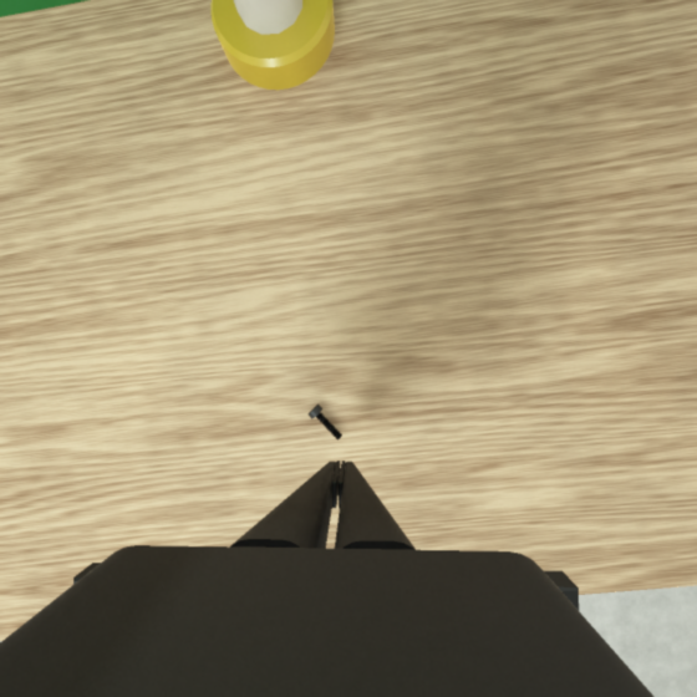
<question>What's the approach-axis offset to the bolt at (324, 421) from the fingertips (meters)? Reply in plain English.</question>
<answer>The along-axis distance from the fingertips to the bolt at (324, 421) works out to 0.044 m.</answer>
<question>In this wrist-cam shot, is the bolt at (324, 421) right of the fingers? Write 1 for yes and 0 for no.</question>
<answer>0</answer>
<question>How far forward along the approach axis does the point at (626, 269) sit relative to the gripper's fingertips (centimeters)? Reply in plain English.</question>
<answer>The fingertips would come level with the point at (626, 269) after a forward move of 4.4 cm.</answer>
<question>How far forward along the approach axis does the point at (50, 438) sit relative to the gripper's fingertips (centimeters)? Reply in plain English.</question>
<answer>Along where the gripper points, the separation between its tips and the point at (50, 438) is 5.5 cm.</answer>
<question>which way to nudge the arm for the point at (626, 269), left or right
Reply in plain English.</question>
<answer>The point at (626, 269) lies to the gripper's right.</answer>
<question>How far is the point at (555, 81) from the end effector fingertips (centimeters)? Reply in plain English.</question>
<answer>Measured at the fingertips, my distance to the point at (555, 81) is 32.1 cm.</answer>
